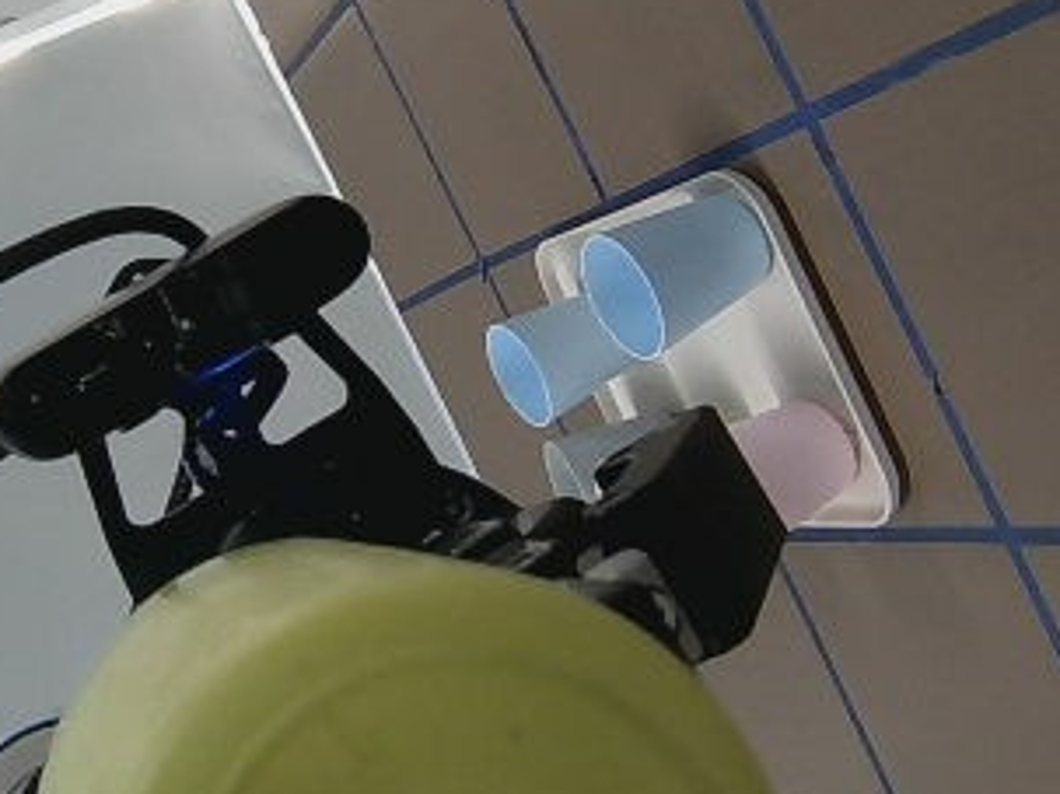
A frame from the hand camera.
the cup at 659,274 est. width (inches)	2.5
approx. length of the cup at 659,274 (inches)	4.1
